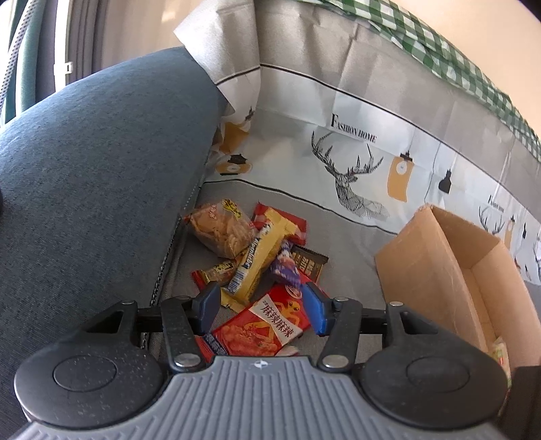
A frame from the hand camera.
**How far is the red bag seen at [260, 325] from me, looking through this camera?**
23.2 cm from the camera.

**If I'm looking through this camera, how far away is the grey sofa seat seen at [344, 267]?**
Somewhere near 34.6 cm.

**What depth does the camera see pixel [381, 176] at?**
That's 54.2 cm.

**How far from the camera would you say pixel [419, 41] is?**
About 36.1 cm from the camera.

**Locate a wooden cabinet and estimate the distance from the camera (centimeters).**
I can't tell, because I don't see any wooden cabinet.

